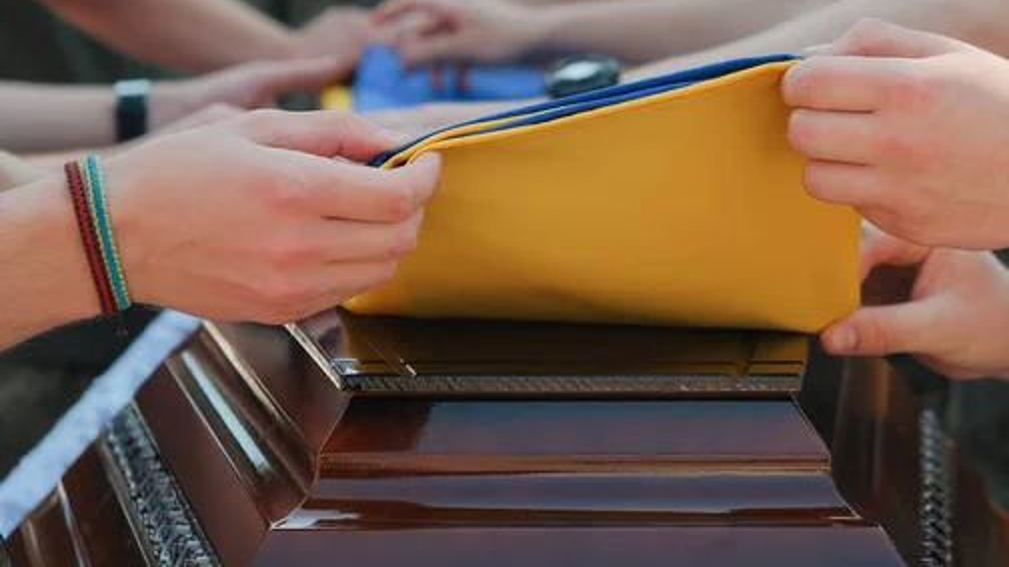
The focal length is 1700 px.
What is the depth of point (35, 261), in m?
0.894
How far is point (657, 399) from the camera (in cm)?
91.4
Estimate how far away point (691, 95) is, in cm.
89.4
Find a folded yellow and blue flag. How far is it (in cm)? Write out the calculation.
Position in the image: (631, 213)
Edge pixels: (347, 305), (847, 209)
Size in the image = √((847 − 347)² + (305 − 209)²) = 509 px
Physical size ≈ 28.0 cm
Depth = focal length × physical size / size in the image = 1700 × 28.0 / 509 = 93.5 cm
